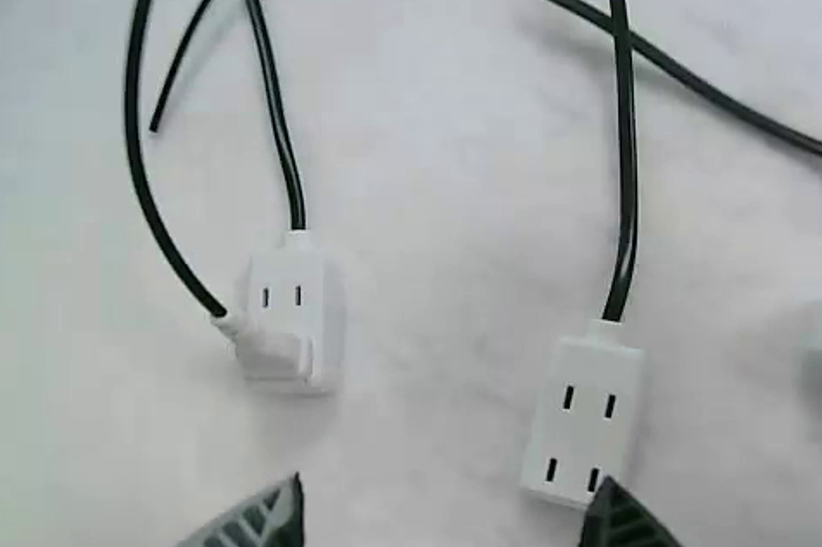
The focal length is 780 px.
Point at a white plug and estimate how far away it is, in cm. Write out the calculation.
Position in the image: (588, 402)
Edge pixels: (566, 504), (608, 321)
Size in pixels = √((608 − 566)² + (504 − 321)²) = 188 px
Real size ≈ 5.7 cm
Distance = focal length × real size ÷ size in pixels = 780 × 5.7 ÷ 188 = 23.6 cm
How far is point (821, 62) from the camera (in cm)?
21.5
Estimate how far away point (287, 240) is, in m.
0.272
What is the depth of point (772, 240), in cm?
21.9
